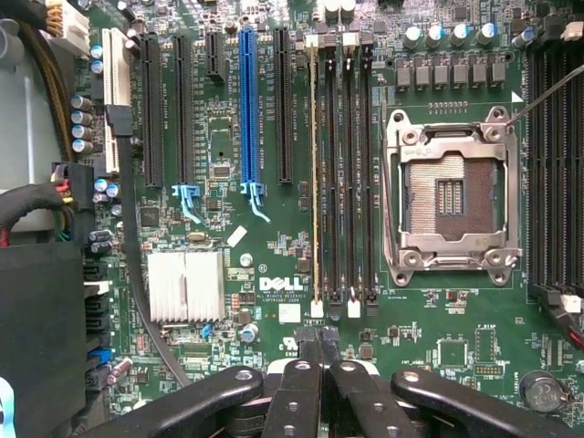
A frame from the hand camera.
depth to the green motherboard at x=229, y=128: 22.2 cm
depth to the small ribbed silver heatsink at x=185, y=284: 21.9 cm
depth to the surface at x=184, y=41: 21.5 cm
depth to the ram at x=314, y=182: 21.2 cm
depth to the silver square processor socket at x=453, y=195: 20.8 cm
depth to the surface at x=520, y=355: 21.0 cm
